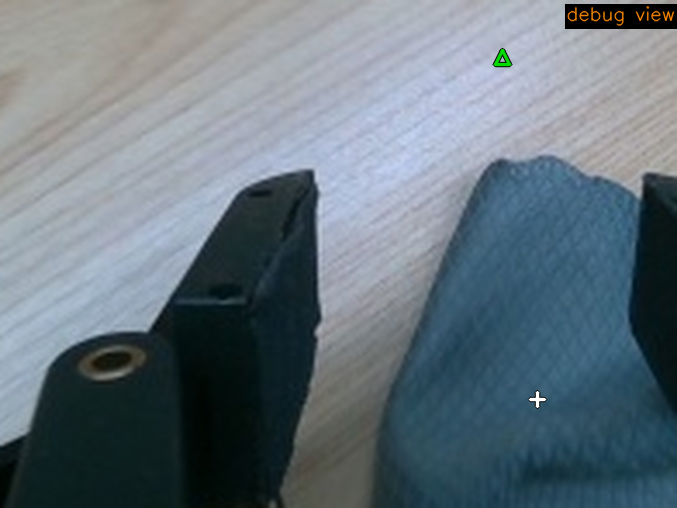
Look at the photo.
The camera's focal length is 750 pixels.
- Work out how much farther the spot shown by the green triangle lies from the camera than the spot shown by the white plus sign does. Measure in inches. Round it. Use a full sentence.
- The range offset of the spot shown by the green triangle beyond the spot shown by the white plus sign is 2 in.
